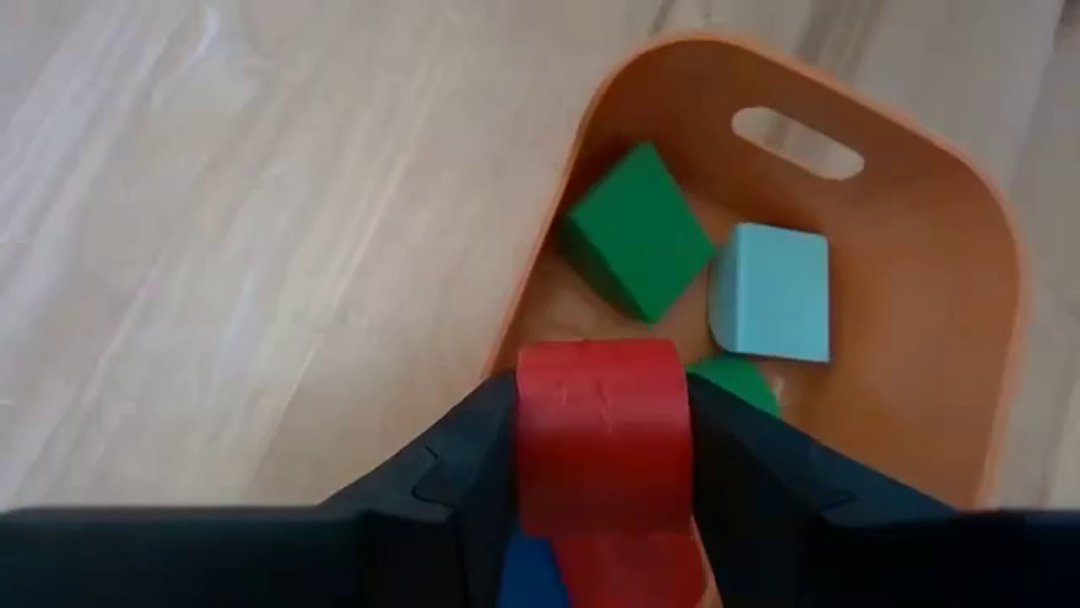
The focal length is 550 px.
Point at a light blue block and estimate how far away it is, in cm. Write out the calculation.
Position in the image: (772, 291)
Edges: (767, 356), (774, 226)
Size in pixels = sqrt((774 - 767)^2 + (356 - 226)^2) = 130 px
Actual size ≈ 3.6 cm
Distance from the camera = focal length * actual size / size in pixels = 550 * 3.6 / 130 = 15.2 cm
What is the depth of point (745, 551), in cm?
7.4
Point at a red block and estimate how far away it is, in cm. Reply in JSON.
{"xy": [603, 434], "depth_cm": 9.4}
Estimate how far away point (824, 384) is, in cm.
15.9
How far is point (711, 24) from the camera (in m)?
0.183
